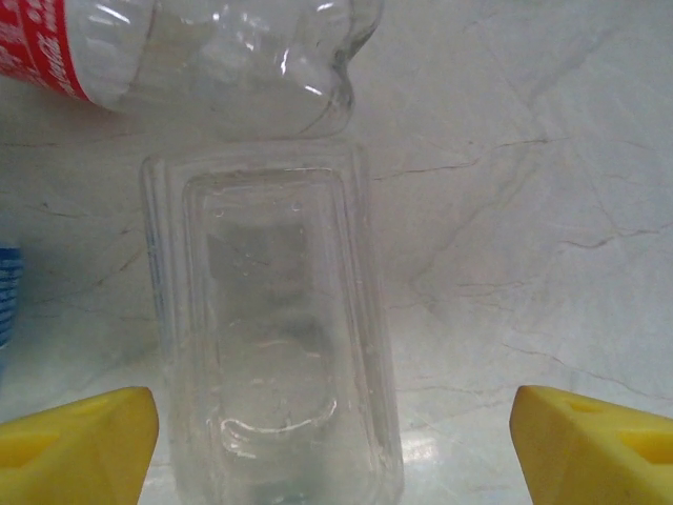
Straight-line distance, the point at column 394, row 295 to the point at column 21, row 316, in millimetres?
127 millimetres
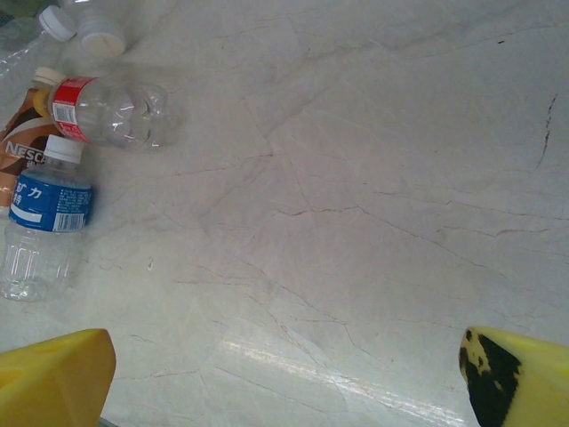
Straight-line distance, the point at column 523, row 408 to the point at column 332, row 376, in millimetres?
205 millimetres
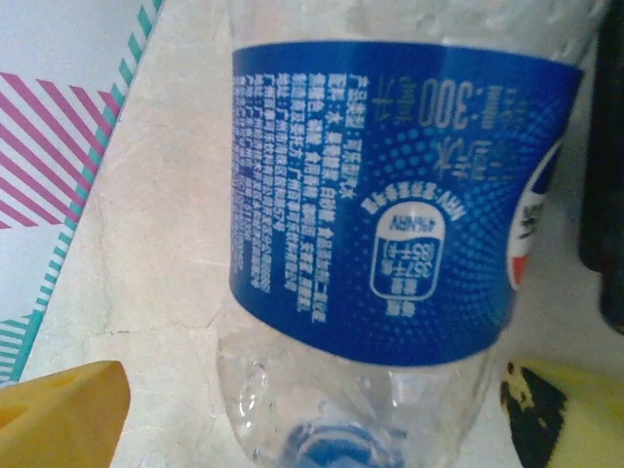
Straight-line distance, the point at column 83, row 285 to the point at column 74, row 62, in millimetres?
108 millimetres
